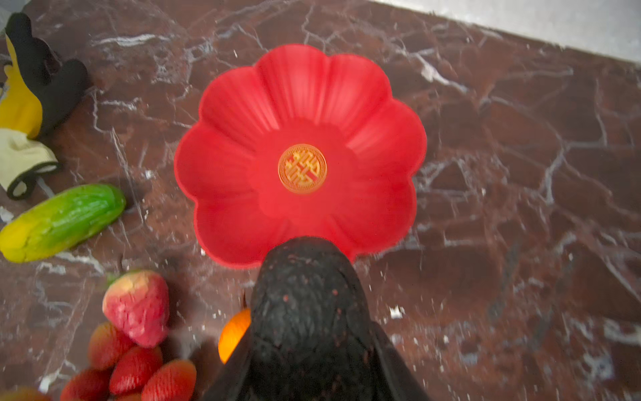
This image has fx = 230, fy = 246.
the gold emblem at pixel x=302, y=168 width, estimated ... 6.0 centimeters
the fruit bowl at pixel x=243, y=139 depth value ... 28.0 centimeters
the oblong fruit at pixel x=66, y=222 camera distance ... 23.8 centimeters
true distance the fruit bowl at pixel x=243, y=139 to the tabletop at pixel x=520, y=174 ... 33.5 centimeters
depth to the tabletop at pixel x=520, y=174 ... 26.8 centimeters
